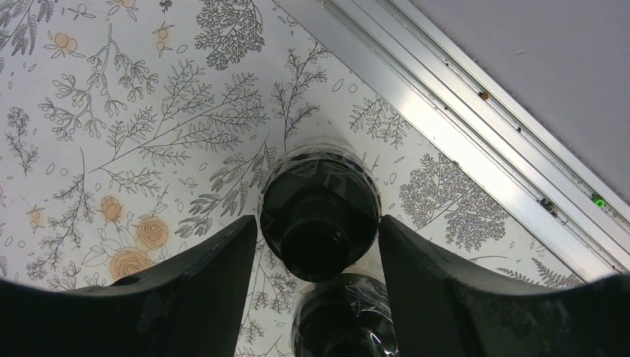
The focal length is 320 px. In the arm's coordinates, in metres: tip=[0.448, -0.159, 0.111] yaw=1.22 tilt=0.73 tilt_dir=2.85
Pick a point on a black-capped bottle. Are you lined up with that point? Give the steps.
Black-capped bottle: at (320, 200)
Spot straight below the gripper: (316, 221)
Error right in the picture ≈ 0.003 m
Error up in the picture ≈ 0.014 m
Picture right, in the arm's axes = (cos(yaw), sin(yaw)) = (cos(1.22), sin(1.22)) = (0.344, 0.939)
Picture up, in the arm's axes = (-sin(yaw), cos(yaw)) = (-0.939, 0.344)
Move = error right · picture right + error up · picture up = 0.003 · (0.344, 0.939) + 0.014 · (-0.939, 0.344) = (-0.012, 0.008) m
Target = tip + move = (0.448, -0.159) + (-0.012, 0.008) = (0.436, -0.151) m
Distance to move = √((-0.012)² + 0.008²) = 0.014 m
Lined up (within 0.02 m)? 0.014 < 0.02, so yes
